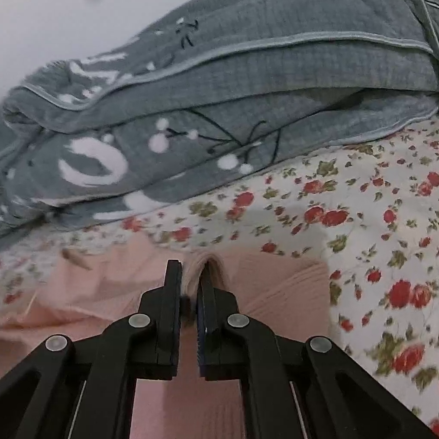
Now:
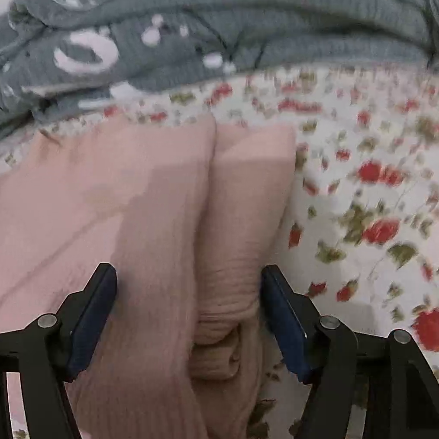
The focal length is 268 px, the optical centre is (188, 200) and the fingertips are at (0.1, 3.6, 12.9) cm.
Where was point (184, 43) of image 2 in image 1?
[194, 147]
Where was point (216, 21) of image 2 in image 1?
[225, 117]
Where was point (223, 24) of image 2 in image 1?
[232, 119]
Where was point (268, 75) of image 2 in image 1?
[287, 172]
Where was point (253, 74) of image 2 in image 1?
[272, 172]
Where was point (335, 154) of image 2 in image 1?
[366, 276]
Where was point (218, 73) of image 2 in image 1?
[235, 175]
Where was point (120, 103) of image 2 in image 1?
[138, 215]
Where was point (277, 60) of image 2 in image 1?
[294, 152]
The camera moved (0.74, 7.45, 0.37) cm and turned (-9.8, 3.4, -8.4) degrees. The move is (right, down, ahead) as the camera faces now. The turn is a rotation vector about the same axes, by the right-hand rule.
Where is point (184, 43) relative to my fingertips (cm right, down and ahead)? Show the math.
In image 1: (194, 147)
Lens distortion: too large to triangulate
Estimated depth ≈ 26.7 cm
Right of the camera ≈ -0.5 cm
Down from the camera ≈ -17.9 cm
From the fingertips = (right, down, depth) - fingertips = (-0.5, -17.9, 26.7) - (0.1, 3.6, 12.9) = (-0.6, -21.5, 13.8) cm
Would the fingertips close on that exact spot? no
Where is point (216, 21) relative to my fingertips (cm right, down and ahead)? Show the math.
In image 1: (225, 117)
Lens distortion: too large to triangulate
Estimated depth ≈ 24.6 cm
Right of the camera ≈ 3.1 cm
Down from the camera ≈ -19.7 cm
From the fingertips = (right, down, depth) - fingertips = (3.1, -19.7, 24.6) - (0.1, 3.6, 12.9) = (3.0, -23.3, 11.7) cm
Would the fingertips close on that exact spot? no
